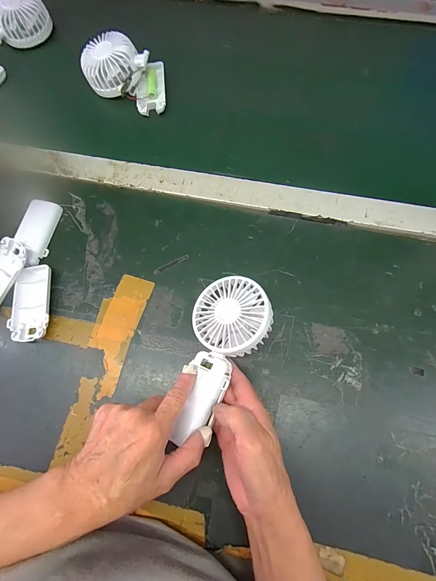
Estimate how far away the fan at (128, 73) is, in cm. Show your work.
Opposite edges: (82, 49), (166, 106)
Actual span ≈ 15.6 cm
Apparent span = √((166 − 82)² + (106 − 49)²) = 102 px
Focal length ≈ 300 px
Distance from the camera = focal length × actual span ÷ apparent span = 300 × 15.6 ÷ 102 = 45.9 cm
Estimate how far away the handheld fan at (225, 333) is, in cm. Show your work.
Opposite edges: (263, 288), (170, 439)
Actual span ≈ 18.9 cm
Apparent span = √((263 − 170)² + (439 − 288)²) = 177 px
Distance from the camera = focal length × actual span ÷ apparent span = 300 × 18.9 ÷ 177 = 32.0 cm
